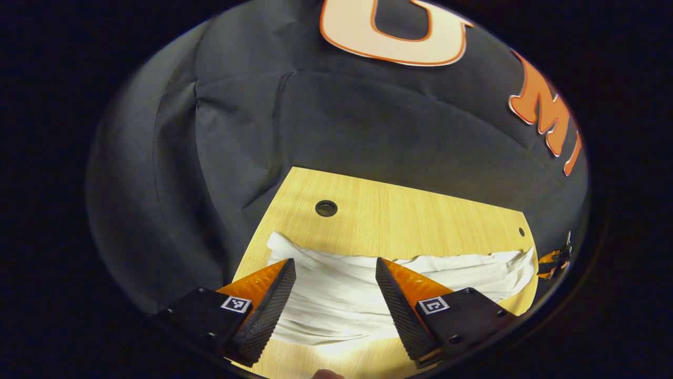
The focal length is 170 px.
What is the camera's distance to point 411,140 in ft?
1.131

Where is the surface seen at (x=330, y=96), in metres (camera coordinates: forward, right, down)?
(0.292, -0.013, -0.222)

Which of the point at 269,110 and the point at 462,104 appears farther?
the point at 269,110

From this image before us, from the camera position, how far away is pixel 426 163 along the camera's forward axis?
39.5 cm

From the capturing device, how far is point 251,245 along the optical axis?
32.4 centimetres

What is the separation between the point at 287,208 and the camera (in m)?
0.417

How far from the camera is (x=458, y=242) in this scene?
14.42 inches

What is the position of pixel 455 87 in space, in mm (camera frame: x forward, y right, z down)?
(201, 231, -232)

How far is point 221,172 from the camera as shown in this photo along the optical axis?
37.8 centimetres

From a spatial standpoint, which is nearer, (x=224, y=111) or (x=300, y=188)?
(x=224, y=111)

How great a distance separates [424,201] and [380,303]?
0.346 meters

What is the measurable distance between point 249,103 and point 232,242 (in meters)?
0.551

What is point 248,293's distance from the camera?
7.5 cm

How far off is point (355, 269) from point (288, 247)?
0.461ft

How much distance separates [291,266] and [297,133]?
1.173 feet

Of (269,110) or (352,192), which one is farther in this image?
(352,192)

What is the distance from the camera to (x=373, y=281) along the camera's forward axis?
0.915ft
